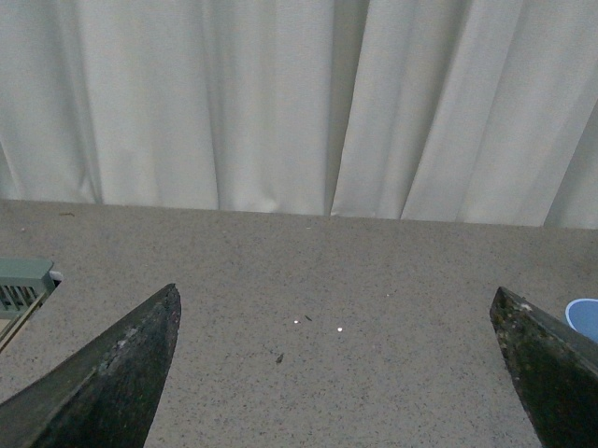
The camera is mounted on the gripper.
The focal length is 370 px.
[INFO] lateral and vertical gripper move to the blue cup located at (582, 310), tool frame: right by 27.2 cm, down by 18.2 cm
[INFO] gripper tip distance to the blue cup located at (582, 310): 38.3 cm
